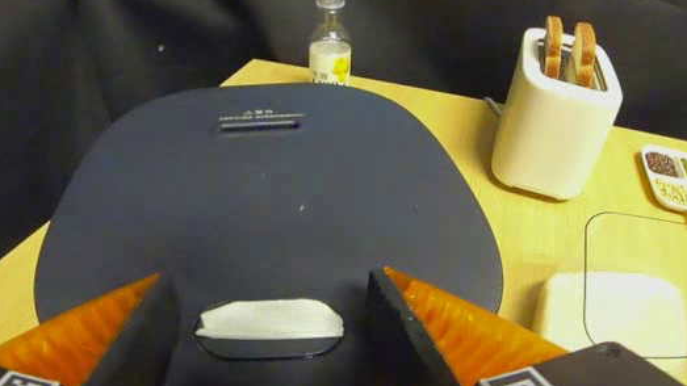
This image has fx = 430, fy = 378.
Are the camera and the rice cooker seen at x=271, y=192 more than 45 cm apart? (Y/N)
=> N
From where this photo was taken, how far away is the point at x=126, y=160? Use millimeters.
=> about 199 mm
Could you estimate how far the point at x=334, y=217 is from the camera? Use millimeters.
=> about 187 mm
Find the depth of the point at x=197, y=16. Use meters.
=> about 0.693 m
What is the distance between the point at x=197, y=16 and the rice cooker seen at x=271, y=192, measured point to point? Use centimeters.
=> about 66.9 cm
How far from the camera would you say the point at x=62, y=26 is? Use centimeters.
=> about 66.2 cm
